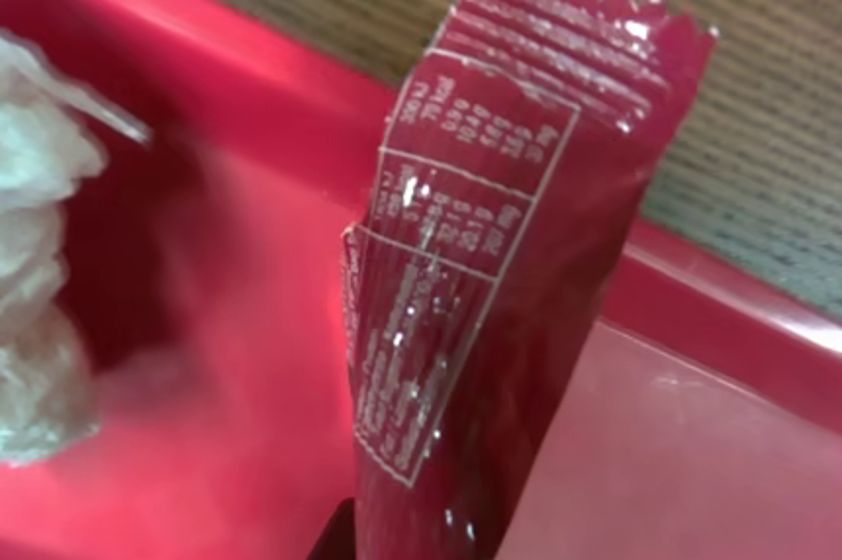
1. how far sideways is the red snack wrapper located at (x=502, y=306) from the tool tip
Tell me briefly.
Looks like 14 mm to the right.
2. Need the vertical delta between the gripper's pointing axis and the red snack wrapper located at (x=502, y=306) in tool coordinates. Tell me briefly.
Should be 42 mm up.
